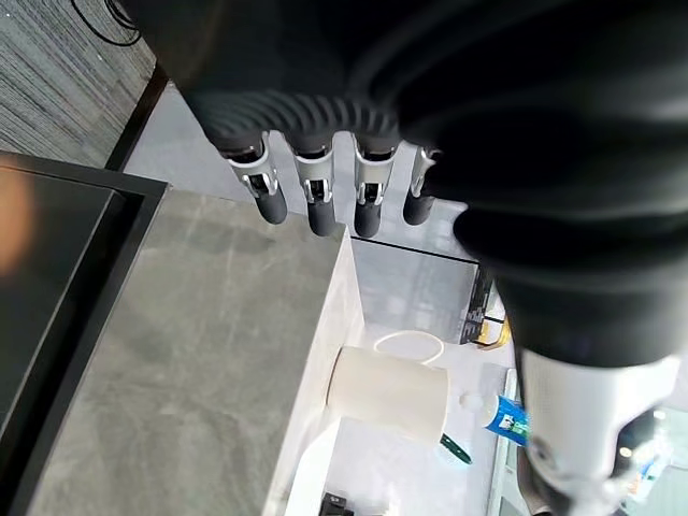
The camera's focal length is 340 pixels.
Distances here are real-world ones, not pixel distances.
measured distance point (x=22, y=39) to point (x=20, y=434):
0.74m
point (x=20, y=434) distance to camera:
0.24m
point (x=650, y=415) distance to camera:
0.09m
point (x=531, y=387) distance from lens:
0.10m
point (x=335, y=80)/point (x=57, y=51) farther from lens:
point (x=57, y=51)
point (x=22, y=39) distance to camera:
0.58m
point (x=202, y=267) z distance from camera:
0.26m
